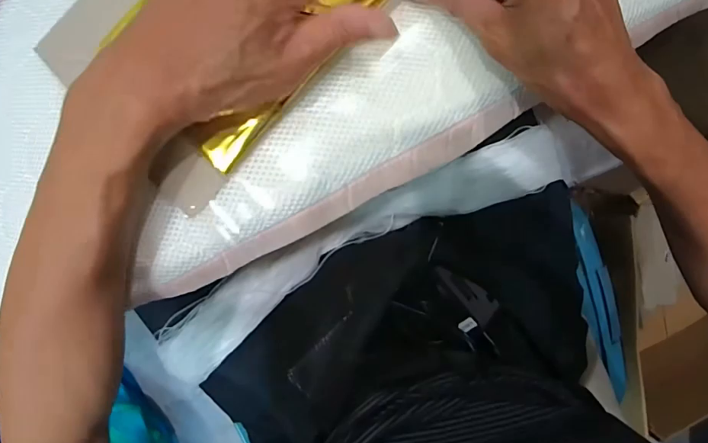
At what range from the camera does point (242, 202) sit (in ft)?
0.866

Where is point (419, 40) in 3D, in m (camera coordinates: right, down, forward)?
(0.039, -0.105, 0.257)

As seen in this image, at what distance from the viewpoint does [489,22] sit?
0.221 metres

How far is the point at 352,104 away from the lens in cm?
26.0

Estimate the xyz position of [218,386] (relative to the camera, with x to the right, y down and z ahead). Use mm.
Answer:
(-149, 182, 480)

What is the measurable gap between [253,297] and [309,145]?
248 mm

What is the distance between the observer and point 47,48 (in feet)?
0.793

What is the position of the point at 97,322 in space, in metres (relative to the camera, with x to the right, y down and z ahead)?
(-0.132, 0.053, 0.213)

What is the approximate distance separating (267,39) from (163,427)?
3.123ft

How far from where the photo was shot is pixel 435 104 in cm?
26.1

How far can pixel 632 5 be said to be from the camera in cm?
25.6

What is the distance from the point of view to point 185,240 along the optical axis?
0.264 meters

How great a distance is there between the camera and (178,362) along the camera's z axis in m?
0.470

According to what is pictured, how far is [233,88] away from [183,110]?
0.97 inches

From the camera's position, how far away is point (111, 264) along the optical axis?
0.706ft
